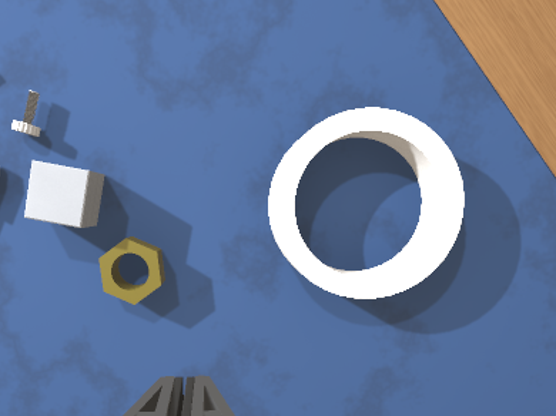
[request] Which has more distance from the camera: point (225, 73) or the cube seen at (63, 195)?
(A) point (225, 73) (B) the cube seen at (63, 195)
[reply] (A)
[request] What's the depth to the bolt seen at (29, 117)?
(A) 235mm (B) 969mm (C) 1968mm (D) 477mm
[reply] (A)
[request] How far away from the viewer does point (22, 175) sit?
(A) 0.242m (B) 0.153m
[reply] (A)
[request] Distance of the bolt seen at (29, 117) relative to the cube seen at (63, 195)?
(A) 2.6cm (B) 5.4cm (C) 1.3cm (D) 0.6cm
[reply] (B)
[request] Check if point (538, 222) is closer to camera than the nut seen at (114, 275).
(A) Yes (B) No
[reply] (B)
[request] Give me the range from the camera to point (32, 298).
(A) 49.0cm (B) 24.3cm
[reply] (B)
